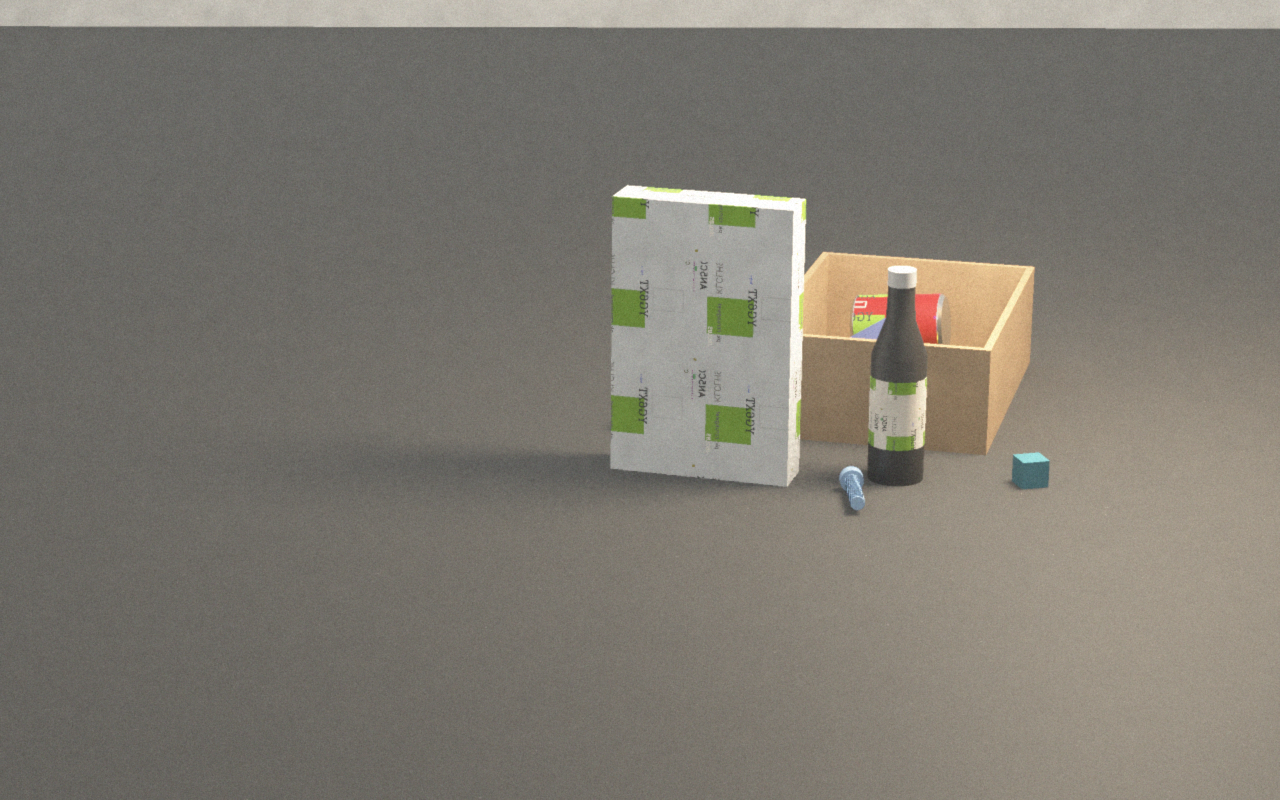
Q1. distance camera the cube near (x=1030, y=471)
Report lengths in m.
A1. approximately 3.13 metres

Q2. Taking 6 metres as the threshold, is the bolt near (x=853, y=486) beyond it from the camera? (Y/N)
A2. N

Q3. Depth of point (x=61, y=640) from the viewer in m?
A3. approximately 2.70 metres

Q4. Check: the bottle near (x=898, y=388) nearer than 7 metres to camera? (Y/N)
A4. Y

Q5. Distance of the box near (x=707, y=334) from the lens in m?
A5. approximately 3.11 metres

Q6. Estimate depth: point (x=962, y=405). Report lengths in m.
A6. approximately 3.23 metres

